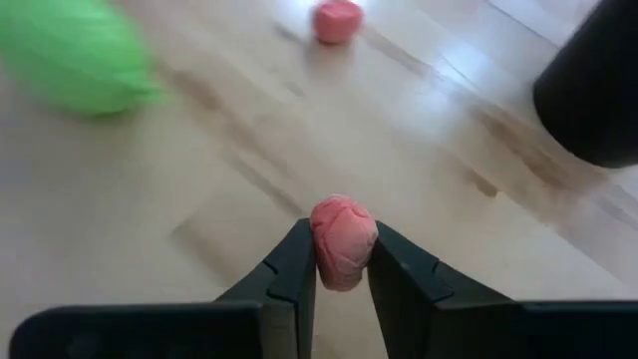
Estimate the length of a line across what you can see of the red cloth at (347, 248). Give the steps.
Physical size ≈ 2.7 cm
Edges: (338, 194), (354, 286)
Size in pixels = √((354 − 338)² + (286 − 194)²) = 93 px
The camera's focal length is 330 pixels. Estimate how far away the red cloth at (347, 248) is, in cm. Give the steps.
Depth = focal length × physical size / size in pixels = 330 × 2.7 / 93 = 9.6 cm
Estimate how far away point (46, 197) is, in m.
0.14
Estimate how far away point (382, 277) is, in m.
0.09
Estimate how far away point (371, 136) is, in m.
0.18
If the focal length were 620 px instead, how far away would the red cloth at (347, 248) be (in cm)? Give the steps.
Depth = focal length × physical size / size in pixels = 620 × 2.7 / 93 = 18.0 cm
